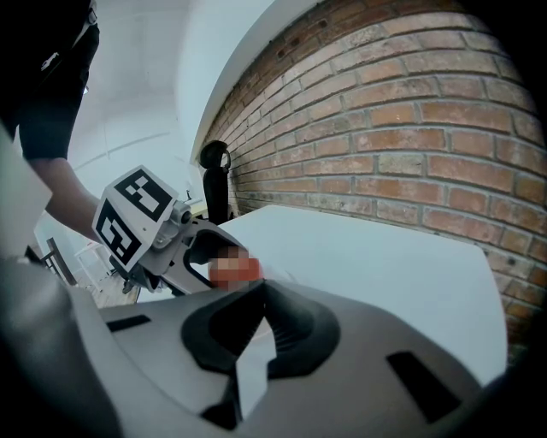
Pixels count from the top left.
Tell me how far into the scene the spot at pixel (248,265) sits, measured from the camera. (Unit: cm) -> 16.5 cm, roughly.
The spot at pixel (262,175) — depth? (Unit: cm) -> The spot at pixel (262,175) sits about 64.1 cm away.
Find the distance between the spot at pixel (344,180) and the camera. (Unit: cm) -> The spot at pixel (344,180) sits about 33.8 cm away.
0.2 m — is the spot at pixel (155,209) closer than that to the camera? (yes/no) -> yes
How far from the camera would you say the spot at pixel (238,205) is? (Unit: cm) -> About 103.5 cm from the camera.
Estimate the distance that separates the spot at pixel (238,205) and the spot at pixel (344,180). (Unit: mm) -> Somewhere around 851 mm.
